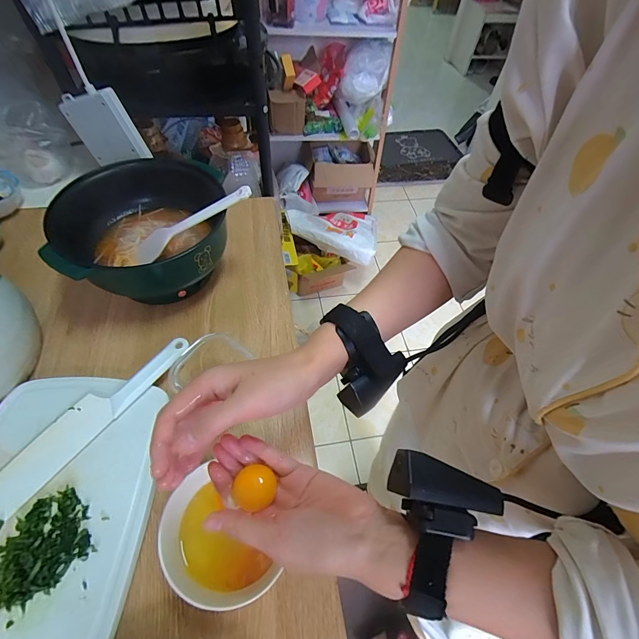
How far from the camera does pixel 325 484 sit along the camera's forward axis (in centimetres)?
27.8

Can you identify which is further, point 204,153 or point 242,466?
point 204,153

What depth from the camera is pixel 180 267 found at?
441 millimetres

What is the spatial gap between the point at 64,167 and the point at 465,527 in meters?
0.843

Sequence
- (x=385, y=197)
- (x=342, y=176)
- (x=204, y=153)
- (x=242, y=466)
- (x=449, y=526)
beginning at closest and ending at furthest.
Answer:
(x=449, y=526)
(x=242, y=466)
(x=204, y=153)
(x=342, y=176)
(x=385, y=197)

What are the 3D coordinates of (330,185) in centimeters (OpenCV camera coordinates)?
(4.6, -58.6, 152.7)

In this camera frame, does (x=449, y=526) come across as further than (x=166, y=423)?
No

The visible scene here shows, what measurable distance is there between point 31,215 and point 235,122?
422mm

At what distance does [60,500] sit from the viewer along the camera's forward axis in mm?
358

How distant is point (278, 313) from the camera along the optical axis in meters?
0.534

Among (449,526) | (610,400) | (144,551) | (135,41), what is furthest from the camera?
(135,41)

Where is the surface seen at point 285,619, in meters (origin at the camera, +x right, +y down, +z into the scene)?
(-0.032, 0.288, 0.336)

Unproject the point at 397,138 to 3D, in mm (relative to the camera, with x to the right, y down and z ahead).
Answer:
(478, -1110, 2143)

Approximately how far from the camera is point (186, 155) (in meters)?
0.950

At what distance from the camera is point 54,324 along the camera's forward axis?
19.62 inches

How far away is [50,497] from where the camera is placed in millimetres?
361

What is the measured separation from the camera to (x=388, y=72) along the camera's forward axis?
1265 mm

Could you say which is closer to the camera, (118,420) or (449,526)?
(449,526)

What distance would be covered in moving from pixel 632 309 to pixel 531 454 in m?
0.164

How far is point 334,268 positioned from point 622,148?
122.7 centimetres

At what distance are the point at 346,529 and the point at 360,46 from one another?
4.861 ft

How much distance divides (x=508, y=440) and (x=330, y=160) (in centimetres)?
151.9

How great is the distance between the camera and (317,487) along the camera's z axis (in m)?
0.279
